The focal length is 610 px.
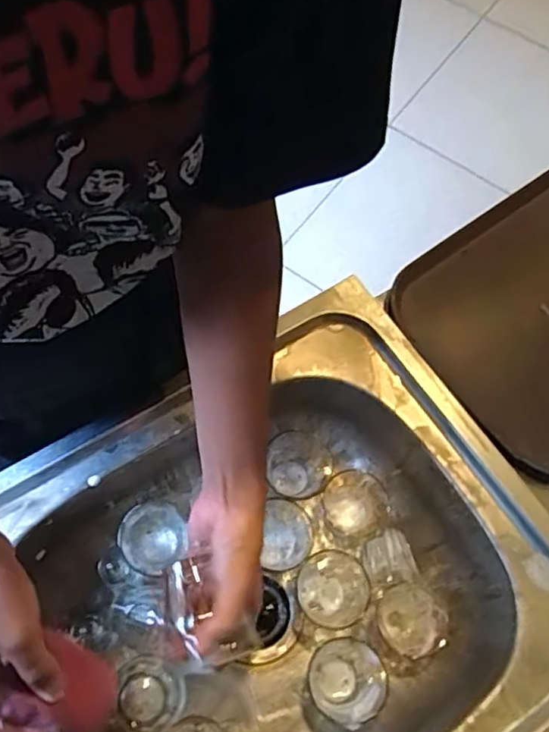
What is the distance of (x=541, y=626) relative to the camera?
0.58 metres

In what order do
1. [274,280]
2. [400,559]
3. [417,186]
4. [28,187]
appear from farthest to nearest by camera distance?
1. [417,186]
2. [400,559]
3. [274,280]
4. [28,187]

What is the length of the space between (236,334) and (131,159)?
0.18m

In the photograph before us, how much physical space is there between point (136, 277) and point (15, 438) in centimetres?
26.5

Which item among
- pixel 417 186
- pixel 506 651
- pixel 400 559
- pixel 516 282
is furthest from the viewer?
pixel 417 186

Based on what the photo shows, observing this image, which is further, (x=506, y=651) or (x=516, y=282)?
(x=516, y=282)

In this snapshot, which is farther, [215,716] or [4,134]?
[215,716]

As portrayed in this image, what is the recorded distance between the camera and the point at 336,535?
2.358 feet

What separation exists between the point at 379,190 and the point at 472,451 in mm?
1561

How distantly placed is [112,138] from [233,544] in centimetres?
32.3

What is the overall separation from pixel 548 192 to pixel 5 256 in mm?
721

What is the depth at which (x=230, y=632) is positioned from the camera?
1.553 feet

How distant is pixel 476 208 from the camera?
1950 millimetres

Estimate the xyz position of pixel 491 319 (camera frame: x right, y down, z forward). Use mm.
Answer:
(302, -63, 872)

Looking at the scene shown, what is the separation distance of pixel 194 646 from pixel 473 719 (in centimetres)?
26.8

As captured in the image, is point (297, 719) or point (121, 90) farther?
point (297, 719)

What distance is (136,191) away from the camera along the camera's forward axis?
0.31 metres

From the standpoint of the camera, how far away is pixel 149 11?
9.05 inches

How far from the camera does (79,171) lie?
0.28m

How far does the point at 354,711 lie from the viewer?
1.904 feet

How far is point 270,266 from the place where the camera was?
1.451 feet

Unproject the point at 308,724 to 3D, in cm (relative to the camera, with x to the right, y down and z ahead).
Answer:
(3.6, 38.1, 62.9)

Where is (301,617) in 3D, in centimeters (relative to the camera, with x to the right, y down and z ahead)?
(3.0, 28.6, 67.8)
